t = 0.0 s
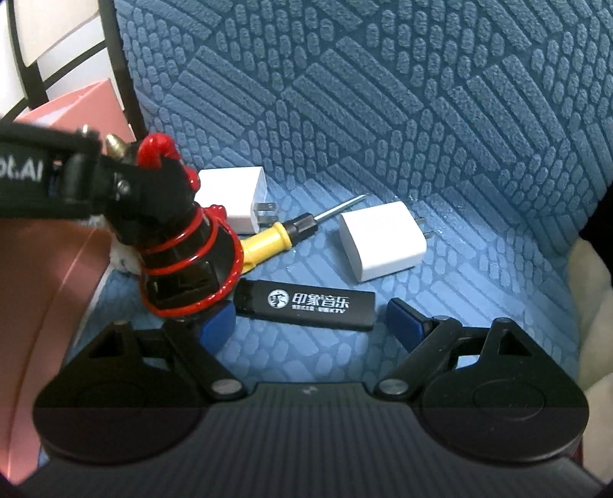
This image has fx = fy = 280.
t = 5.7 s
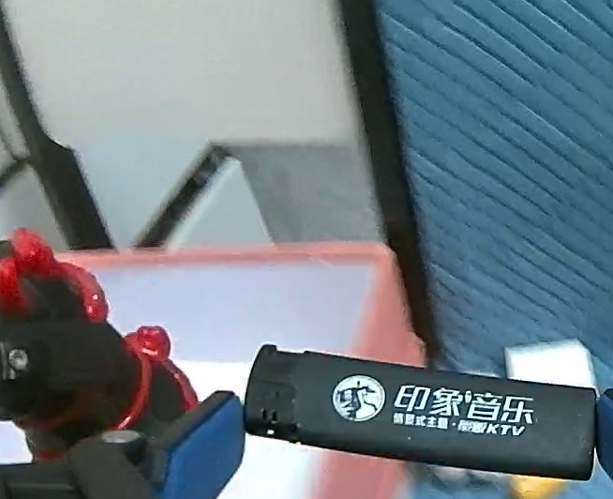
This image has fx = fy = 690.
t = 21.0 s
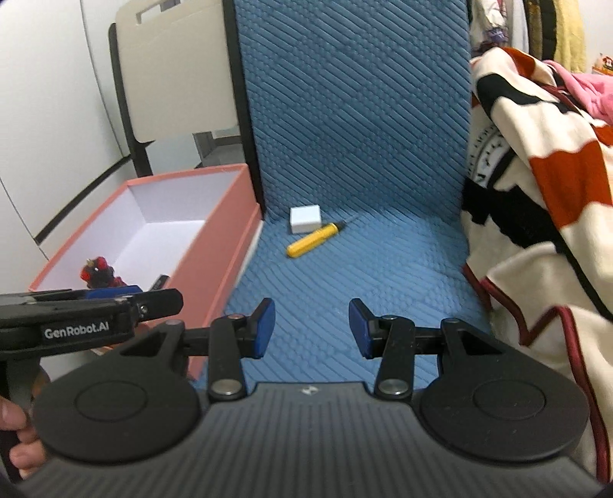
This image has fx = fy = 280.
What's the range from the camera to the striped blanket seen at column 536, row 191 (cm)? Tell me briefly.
About 23.7 centimeters.
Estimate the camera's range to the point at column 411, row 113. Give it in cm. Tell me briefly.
About 38.2 centimeters.
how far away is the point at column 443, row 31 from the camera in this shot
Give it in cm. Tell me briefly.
Maybe 29.5 centimeters.
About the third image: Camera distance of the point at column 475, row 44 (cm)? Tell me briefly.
Roughly 100.9 centimeters from the viewpoint.
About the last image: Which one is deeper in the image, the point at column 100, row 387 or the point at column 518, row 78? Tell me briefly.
The point at column 518, row 78 is further.
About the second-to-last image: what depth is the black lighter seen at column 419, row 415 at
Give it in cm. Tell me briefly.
Depth: 13.4 centimeters.
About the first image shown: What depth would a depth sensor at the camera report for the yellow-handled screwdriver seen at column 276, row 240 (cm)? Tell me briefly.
It's roughly 16.8 centimeters from the lens.
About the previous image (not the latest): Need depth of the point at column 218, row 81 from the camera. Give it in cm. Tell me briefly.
43.7 centimeters or so.
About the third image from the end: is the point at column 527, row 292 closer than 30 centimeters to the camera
Yes.
